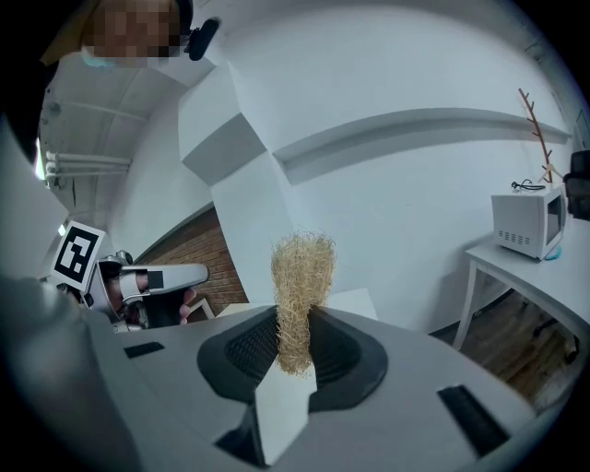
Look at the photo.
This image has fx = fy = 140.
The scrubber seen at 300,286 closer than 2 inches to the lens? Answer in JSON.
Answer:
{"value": false}
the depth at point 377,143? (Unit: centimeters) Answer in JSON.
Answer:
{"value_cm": 56.8}
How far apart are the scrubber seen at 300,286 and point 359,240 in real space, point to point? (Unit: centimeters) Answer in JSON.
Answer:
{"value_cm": 67.5}
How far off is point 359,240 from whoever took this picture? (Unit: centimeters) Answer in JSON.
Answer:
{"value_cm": 68.3}
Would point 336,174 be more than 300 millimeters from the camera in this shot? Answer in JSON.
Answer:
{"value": true}
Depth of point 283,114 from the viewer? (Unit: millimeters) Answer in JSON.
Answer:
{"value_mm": 528}
